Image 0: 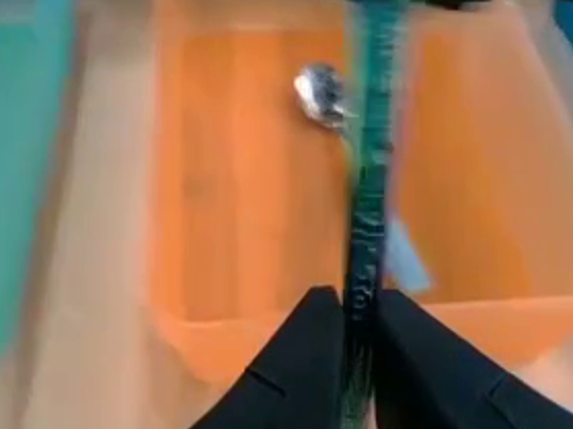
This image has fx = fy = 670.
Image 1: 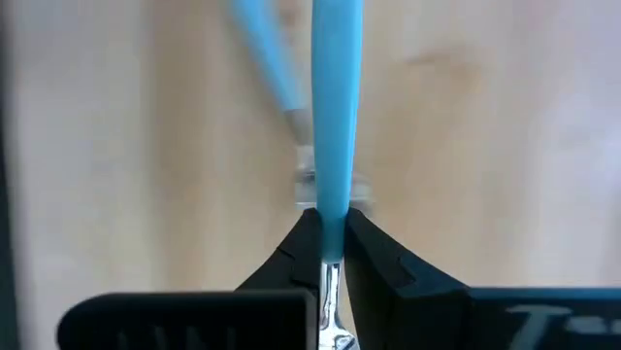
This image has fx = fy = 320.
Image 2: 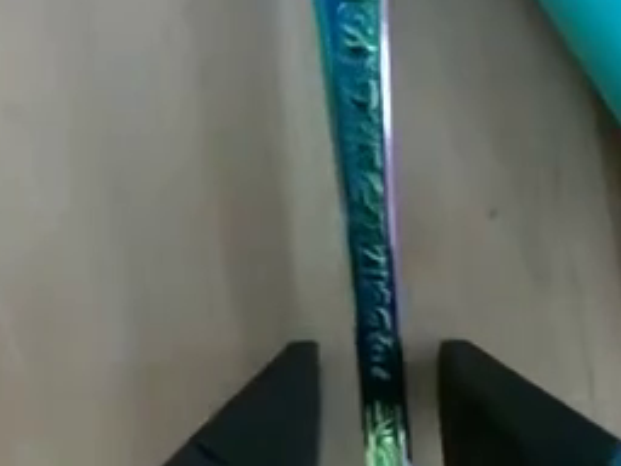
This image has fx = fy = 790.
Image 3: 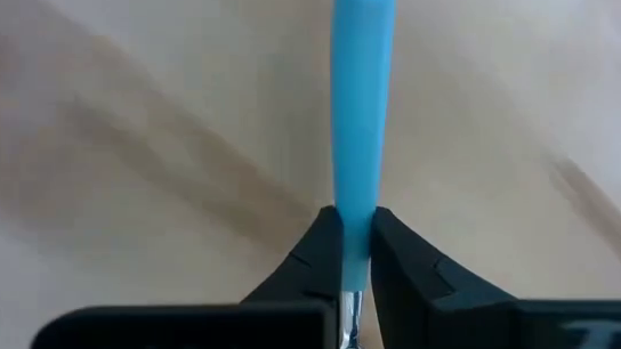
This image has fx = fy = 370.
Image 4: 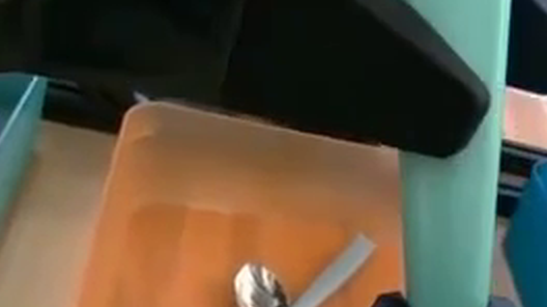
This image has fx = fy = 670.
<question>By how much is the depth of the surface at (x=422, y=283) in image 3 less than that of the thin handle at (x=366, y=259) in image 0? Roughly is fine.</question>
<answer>3 centimeters.</answer>
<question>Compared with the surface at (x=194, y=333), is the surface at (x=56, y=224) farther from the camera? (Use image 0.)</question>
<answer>Yes.</answer>
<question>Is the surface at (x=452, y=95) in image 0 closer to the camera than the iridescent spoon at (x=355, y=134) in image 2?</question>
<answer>No.</answer>
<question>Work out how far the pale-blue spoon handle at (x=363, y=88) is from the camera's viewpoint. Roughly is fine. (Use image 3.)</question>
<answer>9 centimeters.</answer>
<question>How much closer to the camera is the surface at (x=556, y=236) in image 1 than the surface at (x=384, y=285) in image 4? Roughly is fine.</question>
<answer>24 centimeters.</answer>
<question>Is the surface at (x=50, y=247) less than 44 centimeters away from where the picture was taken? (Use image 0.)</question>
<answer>Yes.</answer>
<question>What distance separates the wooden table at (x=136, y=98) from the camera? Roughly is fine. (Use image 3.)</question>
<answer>11 centimeters.</answer>
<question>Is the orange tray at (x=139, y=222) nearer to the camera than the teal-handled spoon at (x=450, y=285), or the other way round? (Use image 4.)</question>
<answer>The teal-handled spoon.</answer>
